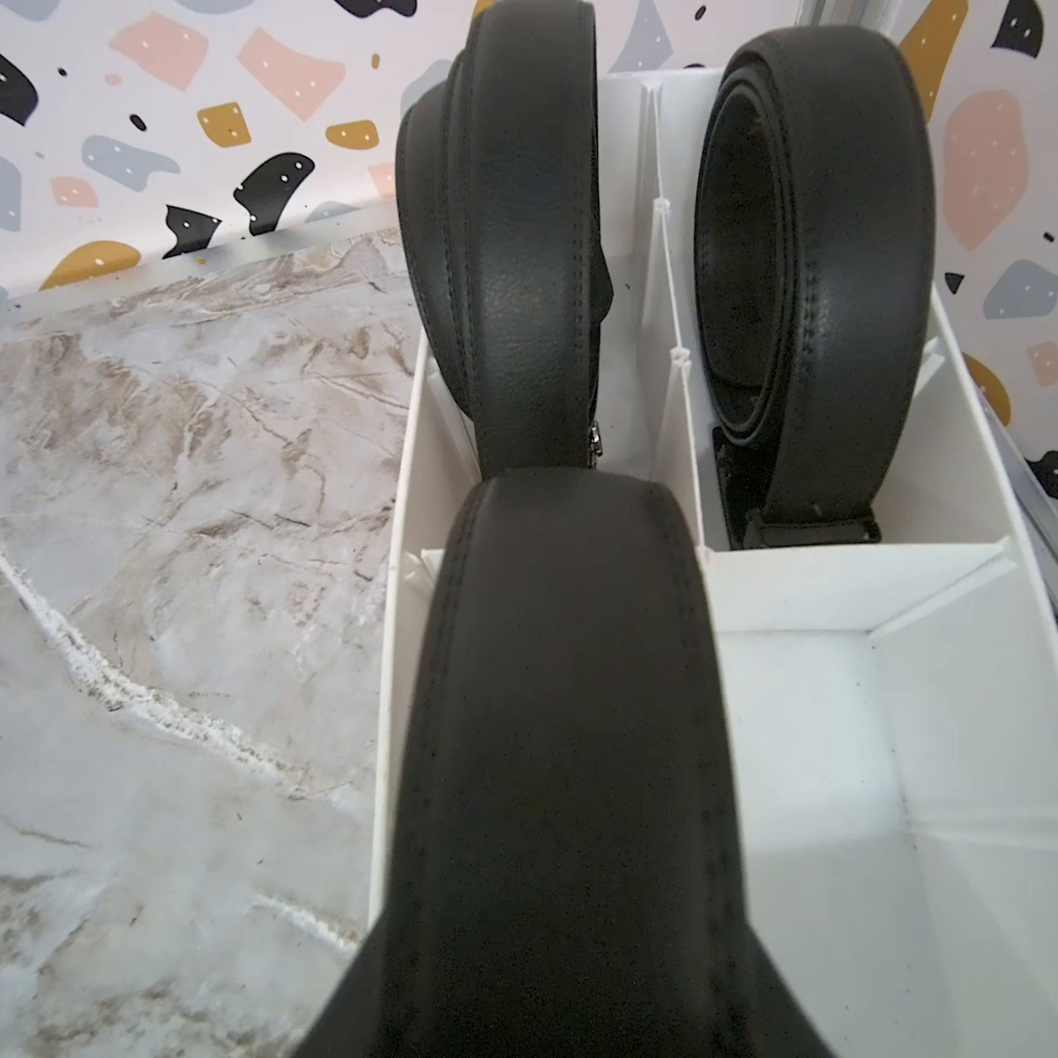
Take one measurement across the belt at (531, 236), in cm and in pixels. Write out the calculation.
True size ≈ 5.5 cm
Opposite edges: (405, 245), (599, 232)
Size in the image = sqrt((599 - 405)^2 + (245 - 232)^2) = 194 px
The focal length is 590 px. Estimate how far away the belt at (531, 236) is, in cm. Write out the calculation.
Depth = focal length * true size / size in the image = 590 * 5.5 / 194 = 16.7 cm
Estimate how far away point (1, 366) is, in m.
0.29
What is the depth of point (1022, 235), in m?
0.28
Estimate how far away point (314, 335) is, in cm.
29.1
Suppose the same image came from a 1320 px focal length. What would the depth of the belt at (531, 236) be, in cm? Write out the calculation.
Depth = focal length * true size / size in the image = 1320 * 5.5 / 194 = 37.4 cm
